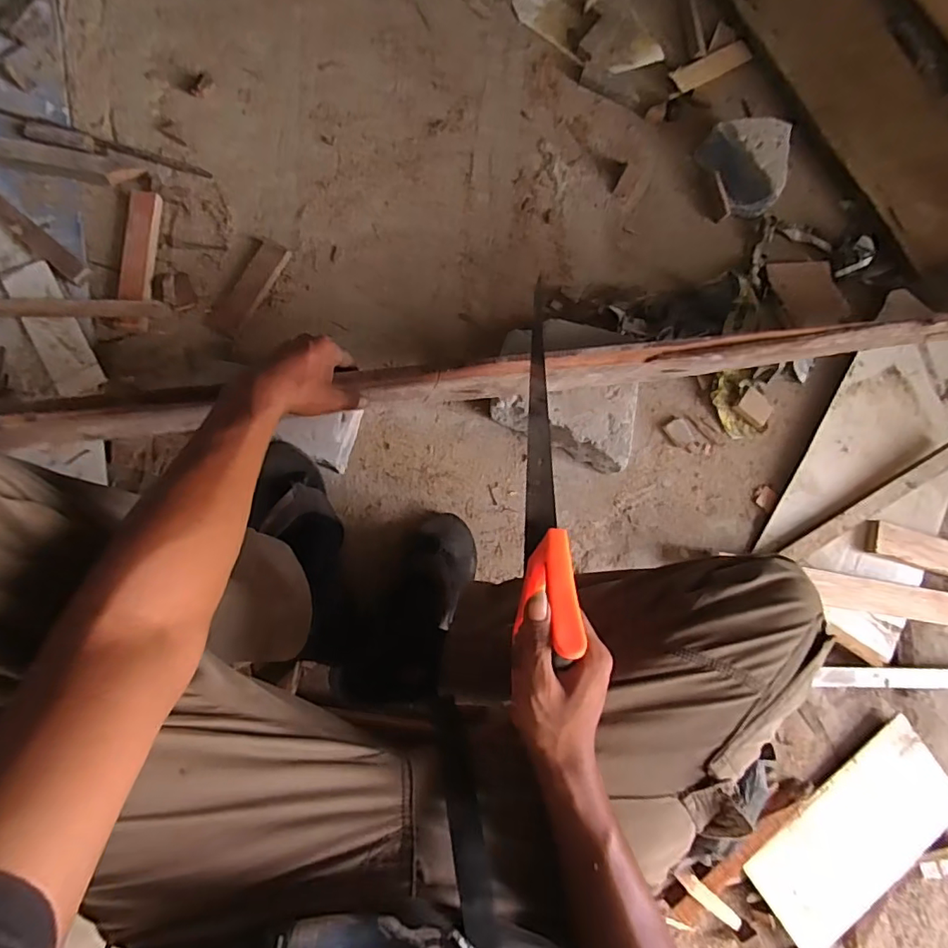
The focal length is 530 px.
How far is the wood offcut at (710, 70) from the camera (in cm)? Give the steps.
Endpoints: (674, 84), (748, 48)
Physical size ≈ 13.8 cm
Apparent size = √((748 − 674)² + (84 − 48)²) = 82 px
Depth = focal length × physical size ÷ apparent size = 530 × 13.8 ÷ 82 = 89.2 cm
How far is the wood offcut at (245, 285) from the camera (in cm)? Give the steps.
Endpoints: (281, 246), (216, 332)
Physical size ≈ 15.2 cm
Apparent size = √((281 − 216)² + (332 − 246)²) = 108 px
Depth = focal length × physical size ÷ apparent size = 530 × 15.2 ÷ 108 = 74.6 cm
